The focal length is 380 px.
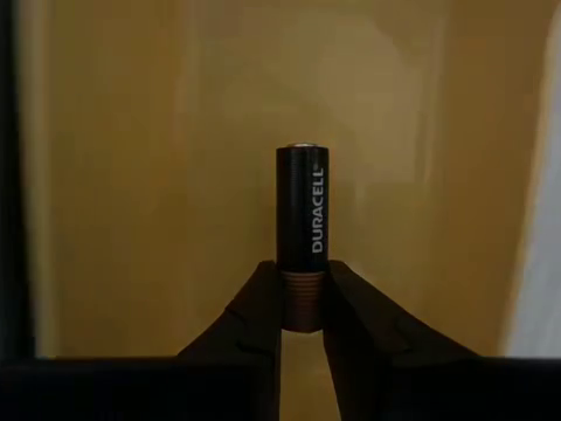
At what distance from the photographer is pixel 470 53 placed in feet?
0.371

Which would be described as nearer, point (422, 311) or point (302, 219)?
point (302, 219)

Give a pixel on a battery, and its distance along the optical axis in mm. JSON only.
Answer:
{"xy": [299, 234], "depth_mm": 92}

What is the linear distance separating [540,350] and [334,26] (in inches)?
4.94

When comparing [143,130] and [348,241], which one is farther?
[348,241]

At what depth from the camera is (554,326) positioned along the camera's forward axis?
128mm

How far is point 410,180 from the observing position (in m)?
0.120

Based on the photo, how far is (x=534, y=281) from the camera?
0.412 feet

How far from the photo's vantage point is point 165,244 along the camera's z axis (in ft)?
0.372

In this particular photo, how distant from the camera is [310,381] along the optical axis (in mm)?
125

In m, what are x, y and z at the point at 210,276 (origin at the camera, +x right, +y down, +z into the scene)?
(-0.022, 0.021, 0.121)

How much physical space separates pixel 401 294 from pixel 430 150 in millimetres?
47

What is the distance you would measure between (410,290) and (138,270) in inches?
3.35

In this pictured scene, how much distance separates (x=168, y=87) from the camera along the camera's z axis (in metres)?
0.108

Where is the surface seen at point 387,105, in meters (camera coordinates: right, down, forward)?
(0.032, -0.031, 0.115)

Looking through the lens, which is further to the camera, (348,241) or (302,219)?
(348,241)

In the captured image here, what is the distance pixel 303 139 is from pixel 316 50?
0.026m

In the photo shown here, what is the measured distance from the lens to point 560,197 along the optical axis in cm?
12.4
